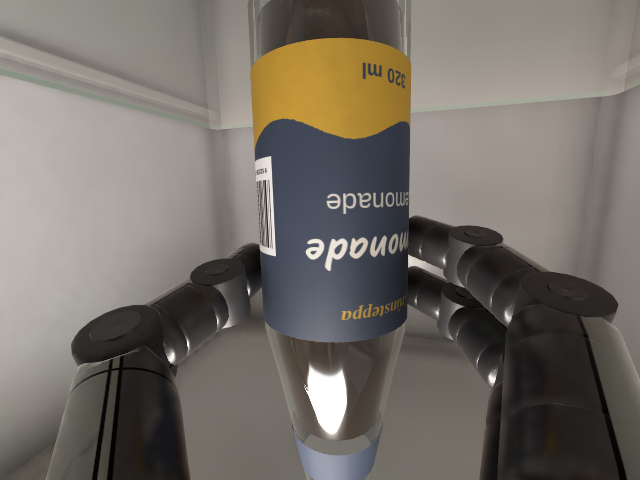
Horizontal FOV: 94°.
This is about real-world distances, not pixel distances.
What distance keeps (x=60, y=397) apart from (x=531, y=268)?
34.6 cm

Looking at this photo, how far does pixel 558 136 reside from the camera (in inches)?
12.50

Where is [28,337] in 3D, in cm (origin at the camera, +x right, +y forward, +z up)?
(-22.2, 23.0, -7.4)

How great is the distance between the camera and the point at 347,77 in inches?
3.39

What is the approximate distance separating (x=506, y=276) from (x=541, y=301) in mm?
14

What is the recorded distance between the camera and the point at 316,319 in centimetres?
9.7

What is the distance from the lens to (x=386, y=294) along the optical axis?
10.0 cm

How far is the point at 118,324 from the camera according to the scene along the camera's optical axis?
3.12 inches

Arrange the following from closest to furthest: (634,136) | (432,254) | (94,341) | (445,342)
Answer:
(94,341)
(432,254)
(634,136)
(445,342)

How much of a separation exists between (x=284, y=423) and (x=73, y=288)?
22.0 centimetres

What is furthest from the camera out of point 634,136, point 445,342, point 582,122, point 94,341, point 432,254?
point 445,342

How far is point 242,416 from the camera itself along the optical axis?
0.29 meters

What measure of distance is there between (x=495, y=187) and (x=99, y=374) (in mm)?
383

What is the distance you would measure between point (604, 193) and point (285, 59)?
36.9 centimetres

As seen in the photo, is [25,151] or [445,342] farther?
[445,342]

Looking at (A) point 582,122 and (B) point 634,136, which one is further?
(A) point 582,122

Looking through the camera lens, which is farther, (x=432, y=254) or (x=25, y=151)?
(x=25, y=151)

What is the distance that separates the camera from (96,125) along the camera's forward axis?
273 mm

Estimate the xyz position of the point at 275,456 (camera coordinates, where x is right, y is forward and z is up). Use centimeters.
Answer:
(-3.6, 24.3, -17.5)

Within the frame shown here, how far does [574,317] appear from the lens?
0.197 ft

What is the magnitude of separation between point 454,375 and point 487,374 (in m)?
0.30

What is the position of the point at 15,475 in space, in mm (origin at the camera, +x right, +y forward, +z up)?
(-226, 224, -175)

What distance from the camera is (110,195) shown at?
0.29m
